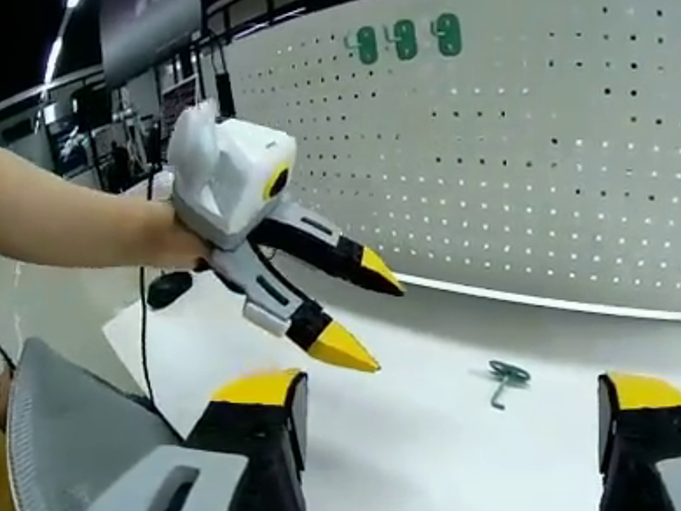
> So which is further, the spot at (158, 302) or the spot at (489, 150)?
the spot at (158, 302)
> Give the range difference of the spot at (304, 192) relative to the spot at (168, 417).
7.3in
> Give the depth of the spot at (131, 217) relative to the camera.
9.5in
